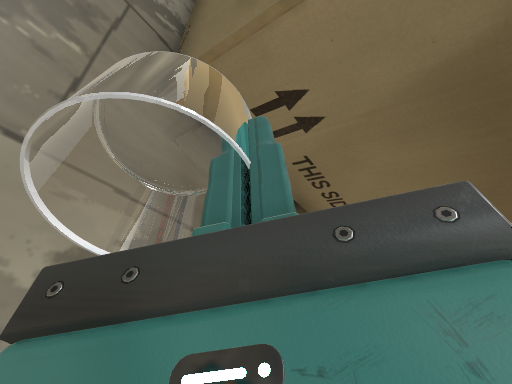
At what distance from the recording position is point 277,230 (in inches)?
2.57

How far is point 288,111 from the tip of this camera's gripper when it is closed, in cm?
12.4

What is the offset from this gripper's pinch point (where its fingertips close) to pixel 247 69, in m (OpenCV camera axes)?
(-0.004, -0.070, 0.076)

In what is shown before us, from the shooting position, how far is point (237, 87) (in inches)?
9.66

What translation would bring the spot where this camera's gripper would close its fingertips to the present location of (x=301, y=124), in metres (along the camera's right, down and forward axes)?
(0.048, -0.036, 0.123)

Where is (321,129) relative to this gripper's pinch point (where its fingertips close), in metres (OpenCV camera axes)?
(0.068, -0.032, 0.124)

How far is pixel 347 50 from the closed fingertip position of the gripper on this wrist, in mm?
108

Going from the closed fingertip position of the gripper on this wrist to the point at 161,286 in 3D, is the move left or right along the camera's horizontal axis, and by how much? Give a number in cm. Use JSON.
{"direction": "left", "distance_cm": 1.8}

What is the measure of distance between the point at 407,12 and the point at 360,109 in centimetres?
8.2

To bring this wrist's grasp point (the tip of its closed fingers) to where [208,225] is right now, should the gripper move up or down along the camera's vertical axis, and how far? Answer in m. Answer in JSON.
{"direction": "down", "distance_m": 0.040}

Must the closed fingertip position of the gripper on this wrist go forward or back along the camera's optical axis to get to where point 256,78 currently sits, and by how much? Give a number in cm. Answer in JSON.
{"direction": "forward", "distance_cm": 8.3}

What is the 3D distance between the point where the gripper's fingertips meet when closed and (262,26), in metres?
0.094

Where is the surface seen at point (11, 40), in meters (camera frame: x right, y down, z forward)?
(-0.147, -0.091, 0.168)

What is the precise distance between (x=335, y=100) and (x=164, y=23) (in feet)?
0.589

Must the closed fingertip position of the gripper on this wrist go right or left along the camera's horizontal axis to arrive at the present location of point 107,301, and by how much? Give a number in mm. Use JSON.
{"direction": "left", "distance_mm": 30}

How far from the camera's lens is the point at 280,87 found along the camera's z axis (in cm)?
23.6

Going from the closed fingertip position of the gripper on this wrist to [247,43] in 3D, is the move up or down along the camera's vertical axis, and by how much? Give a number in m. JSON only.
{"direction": "up", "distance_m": 0.080}

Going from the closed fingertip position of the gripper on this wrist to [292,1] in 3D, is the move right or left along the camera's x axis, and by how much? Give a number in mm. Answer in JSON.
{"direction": "right", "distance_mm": 26}

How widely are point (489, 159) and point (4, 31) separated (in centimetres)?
39.5

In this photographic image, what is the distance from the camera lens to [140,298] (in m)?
0.061
